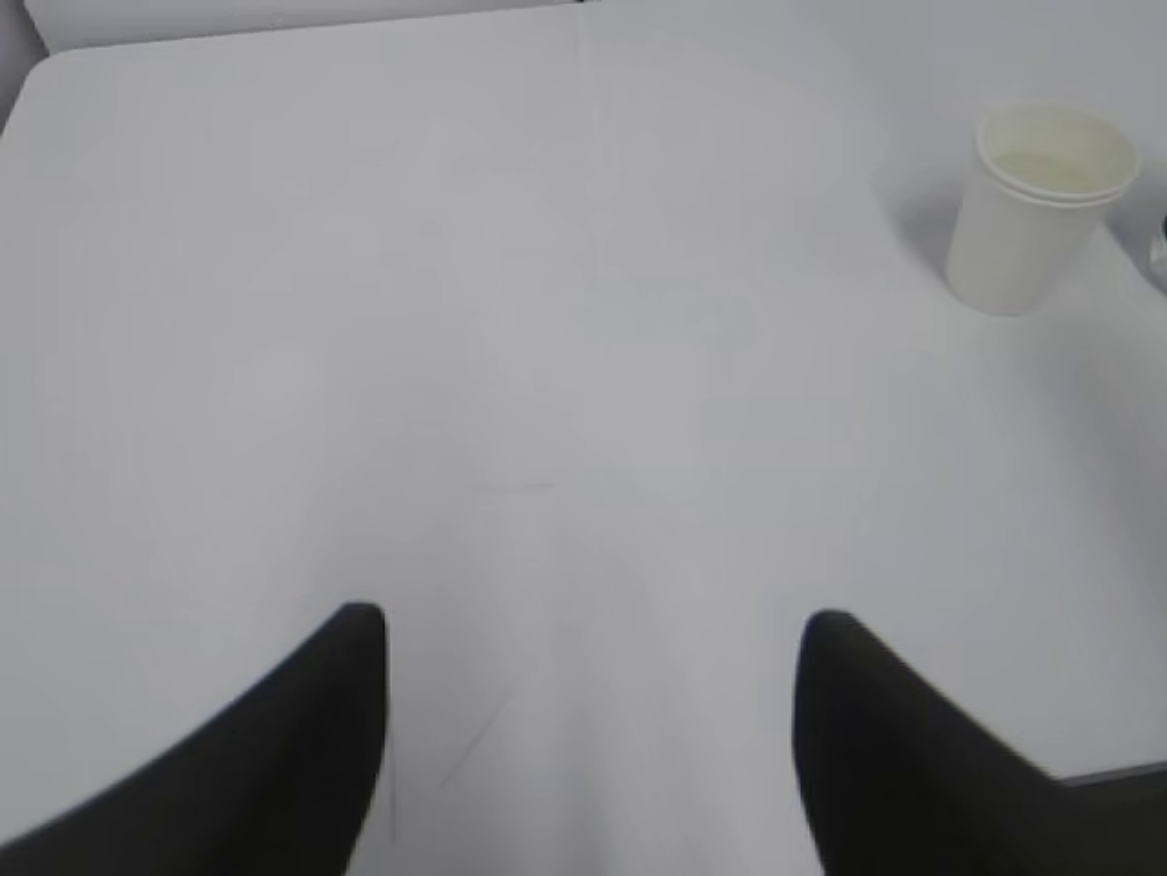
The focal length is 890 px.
The breadth of the cup at x=1051, y=165 is about 63 mm.
The distance from the camera to the cup at x=1051, y=165 is 441 mm.
